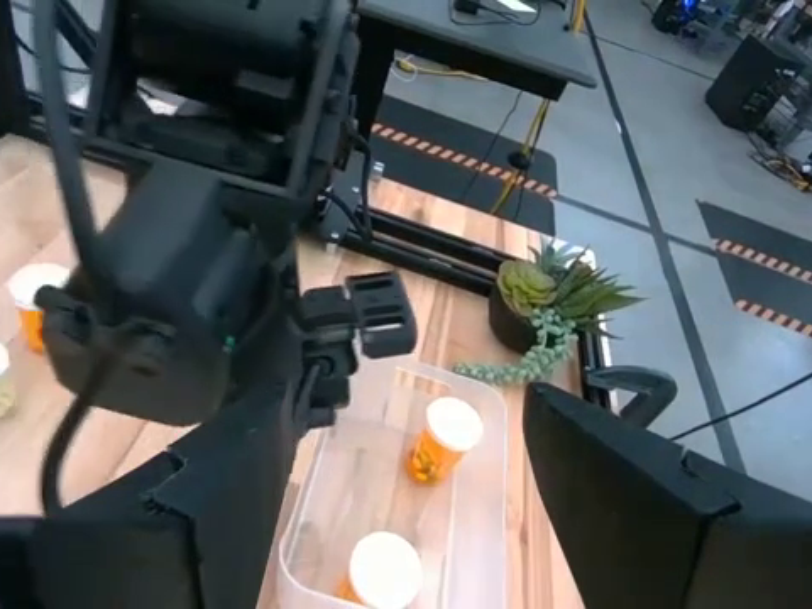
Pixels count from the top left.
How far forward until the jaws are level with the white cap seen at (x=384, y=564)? 16.5 centimeters along the approach axis.
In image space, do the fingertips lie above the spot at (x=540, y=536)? Yes.
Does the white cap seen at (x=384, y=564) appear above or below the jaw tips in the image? In the image, the white cap seen at (x=384, y=564) is below the jaw tips.
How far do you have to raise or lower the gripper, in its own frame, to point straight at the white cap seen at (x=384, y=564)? It's 21.1 centimeters down.
